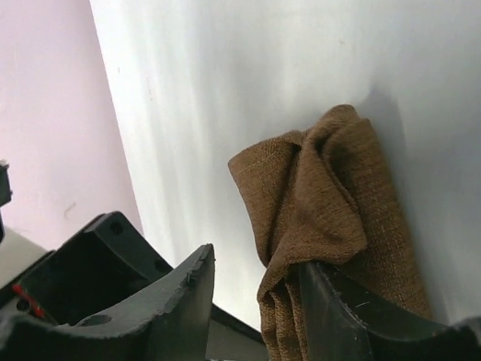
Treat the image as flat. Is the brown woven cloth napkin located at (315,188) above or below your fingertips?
The brown woven cloth napkin located at (315,188) appears above the fingertips in the image.

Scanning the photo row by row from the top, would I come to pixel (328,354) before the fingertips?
No.

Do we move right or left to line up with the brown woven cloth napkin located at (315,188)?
Right, as far as I can tell.

